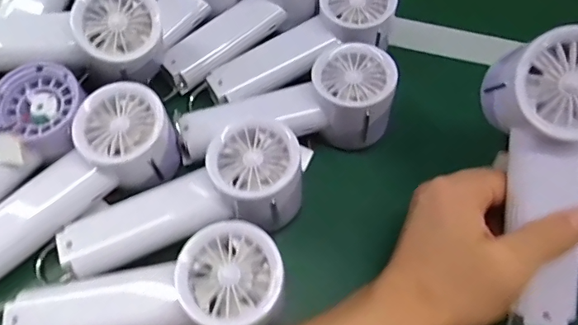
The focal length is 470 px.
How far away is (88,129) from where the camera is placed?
32.2cm

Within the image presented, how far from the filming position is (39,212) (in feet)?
1.055

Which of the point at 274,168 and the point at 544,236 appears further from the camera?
the point at 274,168

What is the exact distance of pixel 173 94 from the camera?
1.301ft

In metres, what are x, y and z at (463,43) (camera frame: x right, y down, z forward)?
(0.175, -0.122, 0.487)

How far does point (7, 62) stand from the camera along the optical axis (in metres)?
0.350

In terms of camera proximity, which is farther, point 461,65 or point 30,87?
point 461,65

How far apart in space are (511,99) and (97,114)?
0.267 m

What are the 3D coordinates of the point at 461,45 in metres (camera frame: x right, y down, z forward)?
(0.174, -0.120, 0.489)

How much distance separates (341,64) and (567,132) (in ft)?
0.524

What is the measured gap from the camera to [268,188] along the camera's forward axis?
31.0cm

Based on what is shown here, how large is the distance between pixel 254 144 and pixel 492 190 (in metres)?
0.154

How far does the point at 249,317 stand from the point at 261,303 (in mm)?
10

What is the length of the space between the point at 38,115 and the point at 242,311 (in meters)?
0.201

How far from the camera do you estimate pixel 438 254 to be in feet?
0.904

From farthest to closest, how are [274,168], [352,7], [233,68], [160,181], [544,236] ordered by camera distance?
[233,68] > [352,7] > [160,181] > [274,168] > [544,236]

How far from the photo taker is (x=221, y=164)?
1.060 feet

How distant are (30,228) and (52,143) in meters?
0.061

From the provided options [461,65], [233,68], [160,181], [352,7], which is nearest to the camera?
[160,181]

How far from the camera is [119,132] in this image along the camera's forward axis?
1.045 feet

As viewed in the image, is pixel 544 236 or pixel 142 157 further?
pixel 142 157

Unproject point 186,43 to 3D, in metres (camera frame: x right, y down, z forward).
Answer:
(-0.088, -0.101, 0.392)

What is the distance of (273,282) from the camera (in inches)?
10.89
